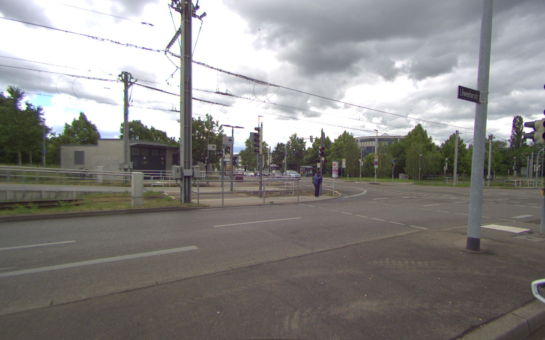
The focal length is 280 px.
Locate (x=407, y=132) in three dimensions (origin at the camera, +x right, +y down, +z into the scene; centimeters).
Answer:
(3214, -930, 6759)

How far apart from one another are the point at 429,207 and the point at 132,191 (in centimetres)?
1177

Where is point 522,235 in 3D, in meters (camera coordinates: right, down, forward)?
(5.79, 1.43, 6.52)

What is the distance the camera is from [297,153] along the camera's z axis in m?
77.9

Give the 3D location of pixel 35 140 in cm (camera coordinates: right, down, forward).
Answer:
(-2199, -282, 2569)

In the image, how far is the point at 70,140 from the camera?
110 ft

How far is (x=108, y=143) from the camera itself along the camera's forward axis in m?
27.2

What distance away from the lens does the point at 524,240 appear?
19.9 ft

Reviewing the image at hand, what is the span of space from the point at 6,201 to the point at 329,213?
42.8ft

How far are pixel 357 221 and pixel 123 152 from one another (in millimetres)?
20248

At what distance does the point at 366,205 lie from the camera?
39.3 ft

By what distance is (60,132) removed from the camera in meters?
33.6

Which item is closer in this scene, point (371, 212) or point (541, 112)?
point (541, 112)

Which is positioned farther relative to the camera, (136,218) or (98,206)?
(98,206)

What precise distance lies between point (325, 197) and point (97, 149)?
2420cm

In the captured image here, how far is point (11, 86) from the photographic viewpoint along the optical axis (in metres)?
24.7

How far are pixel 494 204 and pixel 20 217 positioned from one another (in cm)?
1821

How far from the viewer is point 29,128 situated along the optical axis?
24637mm

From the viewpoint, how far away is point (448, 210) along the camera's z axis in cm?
1079

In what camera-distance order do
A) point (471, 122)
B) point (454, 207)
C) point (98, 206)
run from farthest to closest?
1. point (454, 207)
2. point (98, 206)
3. point (471, 122)

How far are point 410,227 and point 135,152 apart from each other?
26834 millimetres

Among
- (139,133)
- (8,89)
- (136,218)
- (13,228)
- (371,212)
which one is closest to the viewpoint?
(13,228)

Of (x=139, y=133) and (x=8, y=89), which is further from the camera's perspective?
(x=139, y=133)
